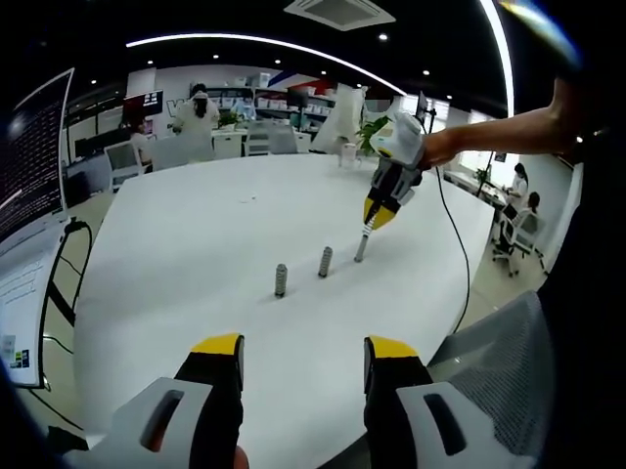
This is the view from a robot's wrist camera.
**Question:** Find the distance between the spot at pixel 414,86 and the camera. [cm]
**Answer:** 398.3 centimetres

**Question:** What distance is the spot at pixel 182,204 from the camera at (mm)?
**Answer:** 523 millimetres

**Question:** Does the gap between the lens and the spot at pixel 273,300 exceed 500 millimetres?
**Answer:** no

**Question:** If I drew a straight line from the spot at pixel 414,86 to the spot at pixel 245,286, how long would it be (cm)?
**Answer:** 660.6 centimetres

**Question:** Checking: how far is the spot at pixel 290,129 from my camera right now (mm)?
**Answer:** 2515 millimetres

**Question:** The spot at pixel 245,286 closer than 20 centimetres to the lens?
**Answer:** no

